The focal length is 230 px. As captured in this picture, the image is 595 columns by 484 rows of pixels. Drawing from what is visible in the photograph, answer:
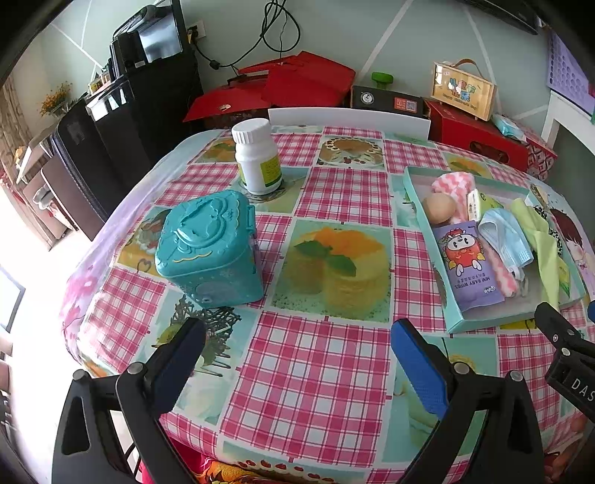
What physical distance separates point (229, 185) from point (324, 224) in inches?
7.02

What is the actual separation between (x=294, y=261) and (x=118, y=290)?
0.241m

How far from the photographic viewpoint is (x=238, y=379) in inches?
6.73

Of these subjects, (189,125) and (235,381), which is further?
(189,125)

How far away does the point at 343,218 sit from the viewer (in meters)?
0.273

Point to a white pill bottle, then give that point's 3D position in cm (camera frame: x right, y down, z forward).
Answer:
[258, 160], at (-4.9, -12.3, 27.2)

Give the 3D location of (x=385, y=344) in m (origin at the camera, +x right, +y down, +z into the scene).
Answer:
(0.077, 0.077, 0.177)

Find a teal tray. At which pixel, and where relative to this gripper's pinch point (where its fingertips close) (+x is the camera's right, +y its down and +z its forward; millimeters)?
(412,197), offset (148, -109, 126)

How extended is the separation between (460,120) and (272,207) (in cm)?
56.8

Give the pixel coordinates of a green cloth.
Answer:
(541,242)

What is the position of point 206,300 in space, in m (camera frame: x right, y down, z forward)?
(-0.083, 0.041, 0.196)

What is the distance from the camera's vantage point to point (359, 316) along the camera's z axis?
0.652 feet

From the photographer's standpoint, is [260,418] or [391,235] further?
[391,235]

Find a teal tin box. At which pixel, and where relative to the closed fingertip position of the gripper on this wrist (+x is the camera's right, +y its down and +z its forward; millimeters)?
(210, 247), offset (-60, -41, 21)

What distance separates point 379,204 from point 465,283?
0.153 m

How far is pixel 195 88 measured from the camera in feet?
1.996

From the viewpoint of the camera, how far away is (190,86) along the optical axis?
58.5cm

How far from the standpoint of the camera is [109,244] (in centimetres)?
28.9

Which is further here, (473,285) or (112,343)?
(112,343)

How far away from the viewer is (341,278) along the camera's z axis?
22.3 centimetres

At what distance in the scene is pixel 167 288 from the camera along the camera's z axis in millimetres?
236
